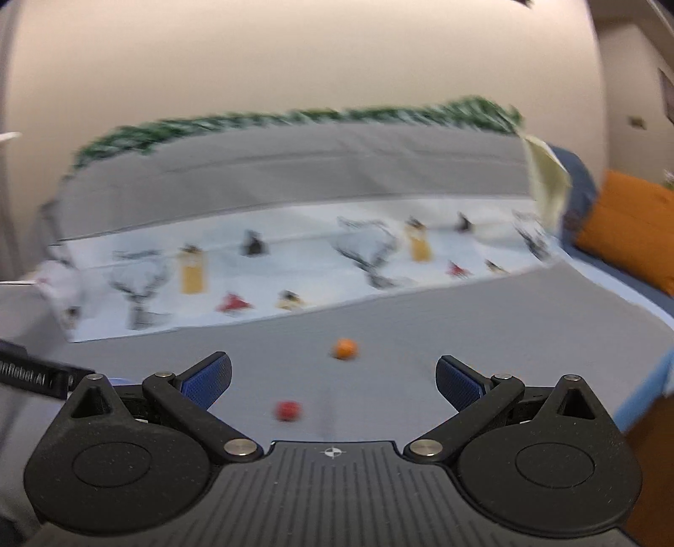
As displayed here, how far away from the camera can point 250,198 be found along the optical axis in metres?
0.778

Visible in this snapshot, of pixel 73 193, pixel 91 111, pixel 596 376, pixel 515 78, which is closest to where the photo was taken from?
pixel 596 376

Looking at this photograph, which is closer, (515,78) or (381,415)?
(381,415)

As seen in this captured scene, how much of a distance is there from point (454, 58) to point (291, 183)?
813mm

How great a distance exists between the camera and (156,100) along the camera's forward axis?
75.9cm

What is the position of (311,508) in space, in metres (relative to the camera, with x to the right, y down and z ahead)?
(-0.004, 0.037, 0.041)

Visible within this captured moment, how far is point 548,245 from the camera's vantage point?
946mm

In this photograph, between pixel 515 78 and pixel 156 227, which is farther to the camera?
pixel 515 78

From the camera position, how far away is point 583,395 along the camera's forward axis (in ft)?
0.218

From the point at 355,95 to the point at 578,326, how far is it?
93.3 centimetres

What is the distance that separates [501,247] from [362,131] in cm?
57.8

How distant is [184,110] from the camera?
0.795 metres

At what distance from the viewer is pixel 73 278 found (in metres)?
0.624

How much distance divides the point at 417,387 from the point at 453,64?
3.654 ft

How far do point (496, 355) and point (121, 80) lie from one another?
4.262 ft

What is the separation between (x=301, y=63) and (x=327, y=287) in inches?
28.36

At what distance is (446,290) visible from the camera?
0.791 m

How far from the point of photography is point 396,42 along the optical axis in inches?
33.68

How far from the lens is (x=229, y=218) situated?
772 mm

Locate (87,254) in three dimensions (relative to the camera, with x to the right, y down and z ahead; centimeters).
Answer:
(-66.9, -7.3, 65.7)

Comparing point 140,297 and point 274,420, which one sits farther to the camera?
point 140,297

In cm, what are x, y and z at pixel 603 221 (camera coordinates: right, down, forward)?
(111.6, -25.3, 93.7)

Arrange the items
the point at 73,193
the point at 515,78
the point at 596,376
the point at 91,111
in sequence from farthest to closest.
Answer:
the point at 515,78, the point at 91,111, the point at 73,193, the point at 596,376
